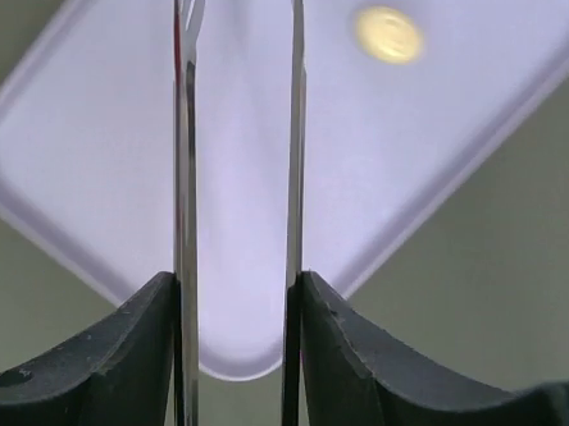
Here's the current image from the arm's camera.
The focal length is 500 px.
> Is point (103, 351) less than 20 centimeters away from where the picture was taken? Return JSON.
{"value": true}
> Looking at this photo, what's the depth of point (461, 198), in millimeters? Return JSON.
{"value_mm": 305}
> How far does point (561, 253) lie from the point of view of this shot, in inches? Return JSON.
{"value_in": 12.6}
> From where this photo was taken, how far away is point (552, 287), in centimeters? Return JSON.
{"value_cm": 32.4}
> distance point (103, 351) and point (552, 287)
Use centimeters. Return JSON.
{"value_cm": 31.2}
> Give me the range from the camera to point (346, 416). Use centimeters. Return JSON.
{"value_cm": 8.1}
